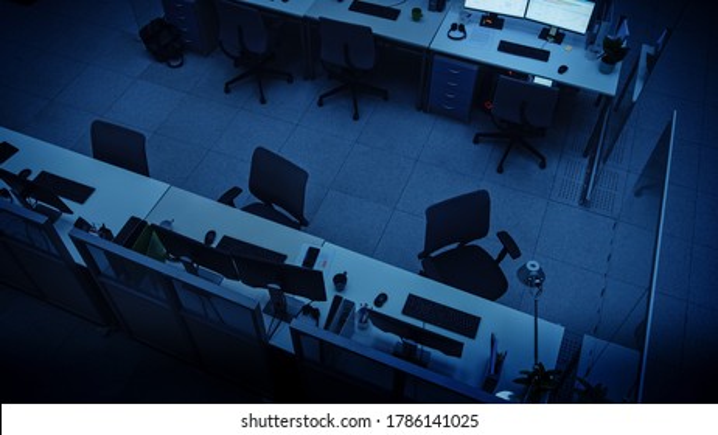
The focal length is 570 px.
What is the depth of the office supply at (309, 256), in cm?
346.3
